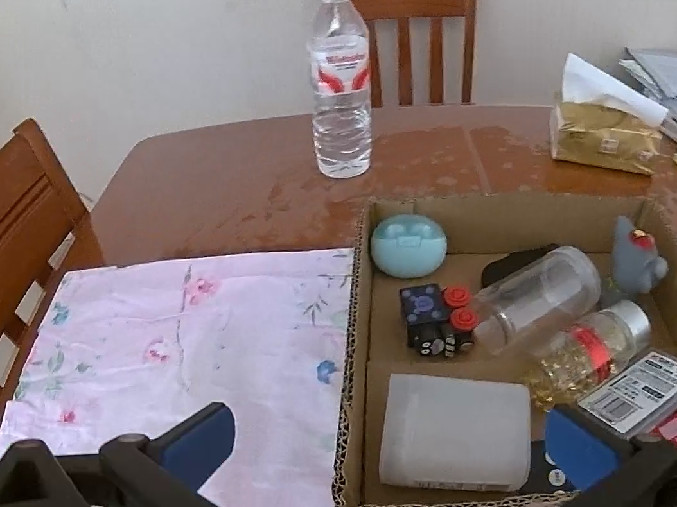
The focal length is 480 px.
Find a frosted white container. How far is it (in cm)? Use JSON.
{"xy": [454, 432], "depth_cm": 25.4}
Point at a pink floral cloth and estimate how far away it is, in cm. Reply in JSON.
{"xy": [171, 326], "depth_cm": 37.8}
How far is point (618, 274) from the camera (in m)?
0.335
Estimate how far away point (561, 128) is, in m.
0.507
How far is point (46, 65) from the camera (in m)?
1.031
